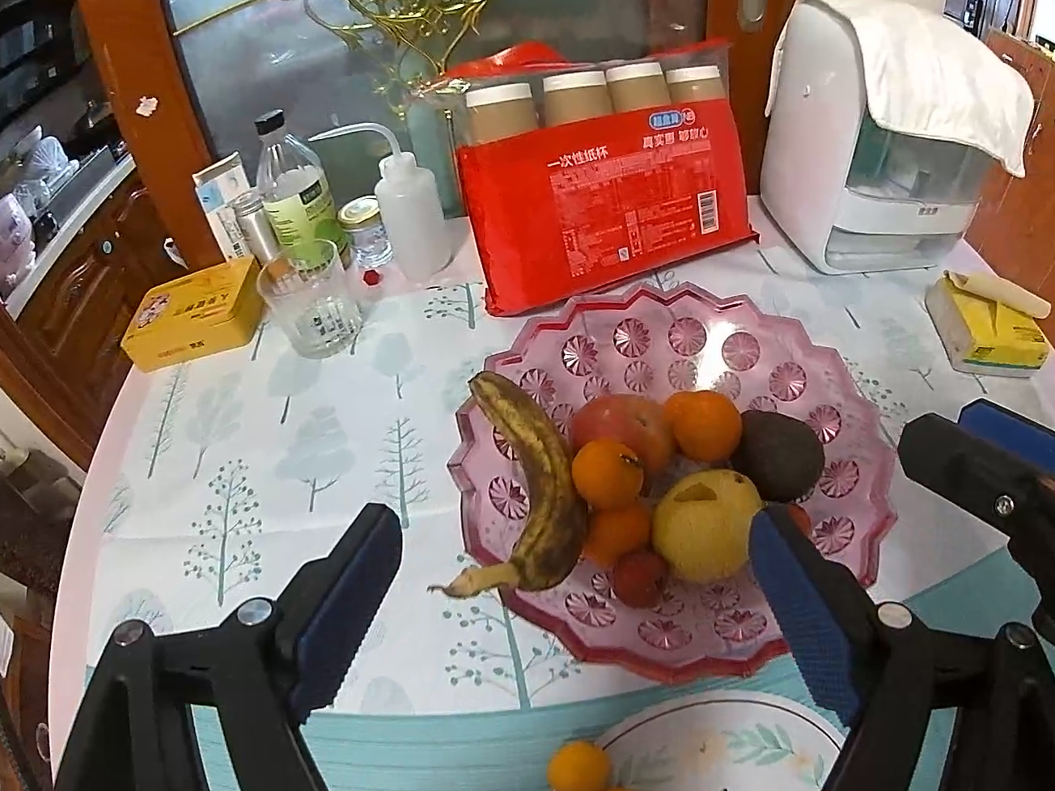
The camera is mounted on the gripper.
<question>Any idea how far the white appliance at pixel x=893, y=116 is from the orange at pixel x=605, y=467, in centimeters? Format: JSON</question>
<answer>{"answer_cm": 36.1}</answer>
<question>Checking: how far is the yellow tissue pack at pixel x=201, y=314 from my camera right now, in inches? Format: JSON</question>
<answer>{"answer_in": 16.4}</answer>
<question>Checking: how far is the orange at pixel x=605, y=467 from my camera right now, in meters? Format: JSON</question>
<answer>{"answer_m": 0.258}</answer>
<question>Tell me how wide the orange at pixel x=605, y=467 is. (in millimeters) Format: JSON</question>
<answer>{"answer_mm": 38}</answer>
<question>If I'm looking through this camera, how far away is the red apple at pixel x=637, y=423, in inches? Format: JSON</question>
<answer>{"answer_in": 12.0}</answer>
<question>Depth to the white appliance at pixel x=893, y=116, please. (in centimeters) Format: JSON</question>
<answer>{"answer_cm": 30.1}</answer>
